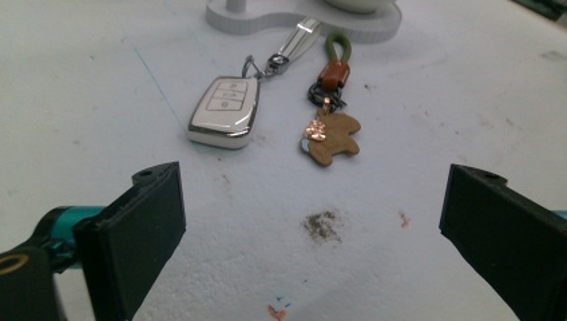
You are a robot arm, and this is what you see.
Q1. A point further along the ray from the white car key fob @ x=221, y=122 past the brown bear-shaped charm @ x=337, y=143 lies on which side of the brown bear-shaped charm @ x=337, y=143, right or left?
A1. Right

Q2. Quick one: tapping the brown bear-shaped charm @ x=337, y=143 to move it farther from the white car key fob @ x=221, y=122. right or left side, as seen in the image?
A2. Left

